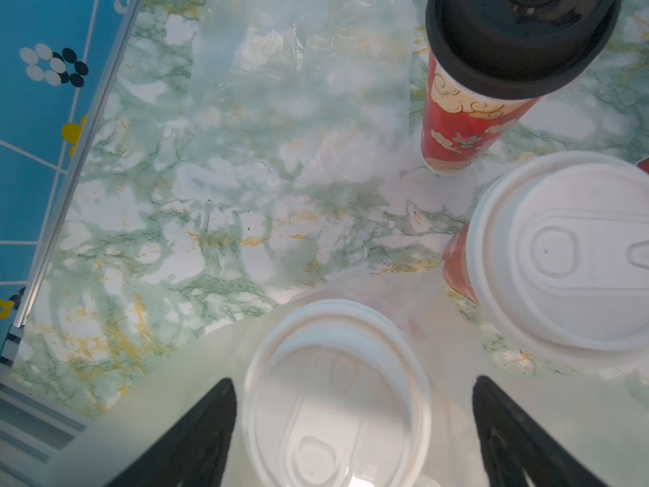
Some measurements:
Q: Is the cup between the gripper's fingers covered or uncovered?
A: Covered
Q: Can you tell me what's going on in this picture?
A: A robot gripper is positioned around a lidded paper cup, with other lidded cups nearby on a green and white marble-patterned surface.
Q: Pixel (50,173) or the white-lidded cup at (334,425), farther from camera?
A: pixel (50,173)
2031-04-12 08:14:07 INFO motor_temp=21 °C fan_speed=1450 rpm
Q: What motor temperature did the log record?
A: 21 °C
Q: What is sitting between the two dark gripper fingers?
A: A cup with a white lid
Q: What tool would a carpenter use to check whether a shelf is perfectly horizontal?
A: A spirit level
